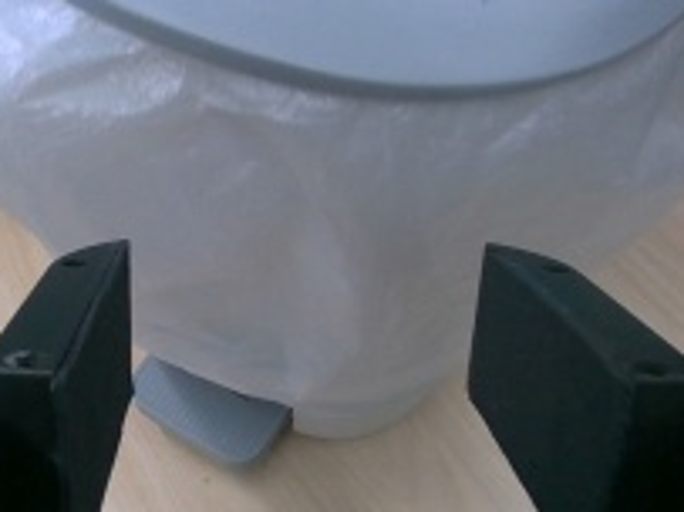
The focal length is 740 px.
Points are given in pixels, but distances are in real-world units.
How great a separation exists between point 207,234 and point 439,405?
8.66 inches

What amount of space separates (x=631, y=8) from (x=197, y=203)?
0.093 m

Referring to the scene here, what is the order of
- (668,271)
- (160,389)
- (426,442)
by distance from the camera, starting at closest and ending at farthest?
(160,389) → (426,442) → (668,271)

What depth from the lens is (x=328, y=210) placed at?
154 millimetres

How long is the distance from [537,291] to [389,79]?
5.4 cm

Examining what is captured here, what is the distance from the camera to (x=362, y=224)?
0.156 m

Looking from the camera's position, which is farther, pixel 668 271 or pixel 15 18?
pixel 668 271

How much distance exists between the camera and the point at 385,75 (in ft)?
0.426

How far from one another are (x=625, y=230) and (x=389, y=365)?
74mm

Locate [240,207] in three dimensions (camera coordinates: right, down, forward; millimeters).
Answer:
(-23, -11, 161)

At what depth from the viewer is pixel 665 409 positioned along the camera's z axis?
0.075 m

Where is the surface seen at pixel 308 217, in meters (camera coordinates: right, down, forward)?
(-0.008, -0.008, 0.159)

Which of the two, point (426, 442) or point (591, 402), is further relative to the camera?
point (426, 442)

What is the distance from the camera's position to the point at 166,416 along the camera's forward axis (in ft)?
1.020

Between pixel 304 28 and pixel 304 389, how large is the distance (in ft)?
0.437

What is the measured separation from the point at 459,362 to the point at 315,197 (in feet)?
0.408

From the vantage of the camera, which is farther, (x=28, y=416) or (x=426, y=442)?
(x=426, y=442)

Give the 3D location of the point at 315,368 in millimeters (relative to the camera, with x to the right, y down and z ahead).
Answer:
(-9, 34, 221)

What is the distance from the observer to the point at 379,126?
0.137 metres

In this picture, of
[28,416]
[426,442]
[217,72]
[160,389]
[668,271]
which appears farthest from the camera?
[668,271]

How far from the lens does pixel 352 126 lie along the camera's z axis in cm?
13.7

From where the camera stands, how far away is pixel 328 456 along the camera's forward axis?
13.42 inches

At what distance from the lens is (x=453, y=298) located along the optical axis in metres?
0.197
